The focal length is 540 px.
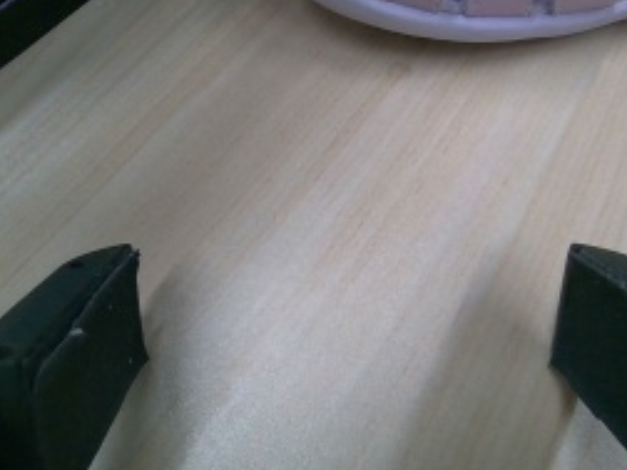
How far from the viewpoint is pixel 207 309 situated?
0.349ft

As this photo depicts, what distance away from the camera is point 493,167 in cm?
12.6

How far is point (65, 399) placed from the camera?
6.6cm

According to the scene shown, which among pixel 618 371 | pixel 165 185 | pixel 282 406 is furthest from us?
pixel 165 185

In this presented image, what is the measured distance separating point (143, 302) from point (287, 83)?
66mm

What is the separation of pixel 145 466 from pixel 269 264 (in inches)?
1.73

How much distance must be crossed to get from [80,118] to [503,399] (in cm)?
11.2

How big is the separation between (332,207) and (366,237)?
0.034 ft

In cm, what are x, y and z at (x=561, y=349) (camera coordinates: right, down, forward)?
(4.5, 2.1, 9.9)

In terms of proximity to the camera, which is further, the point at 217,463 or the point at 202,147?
the point at 202,147

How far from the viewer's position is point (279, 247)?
11.4 centimetres

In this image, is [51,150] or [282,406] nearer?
[282,406]

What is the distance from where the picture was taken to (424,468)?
0.094 meters

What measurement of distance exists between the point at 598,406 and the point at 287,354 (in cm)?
5.2

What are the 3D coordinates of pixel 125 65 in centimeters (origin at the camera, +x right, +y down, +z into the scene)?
(-4.8, -4.4, 13.8)

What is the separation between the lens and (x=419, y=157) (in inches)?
4.97

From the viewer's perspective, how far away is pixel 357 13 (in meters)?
0.132

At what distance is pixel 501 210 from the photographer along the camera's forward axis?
0.120 metres

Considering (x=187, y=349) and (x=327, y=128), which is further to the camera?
(x=327, y=128)

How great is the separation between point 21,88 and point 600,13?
145 mm

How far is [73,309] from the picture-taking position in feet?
0.231

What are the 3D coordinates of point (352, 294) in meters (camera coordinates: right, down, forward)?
(0.008, 0.012, 0.109)

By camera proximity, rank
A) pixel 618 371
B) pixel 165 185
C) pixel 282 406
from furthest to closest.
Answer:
pixel 165 185
pixel 282 406
pixel 618 371
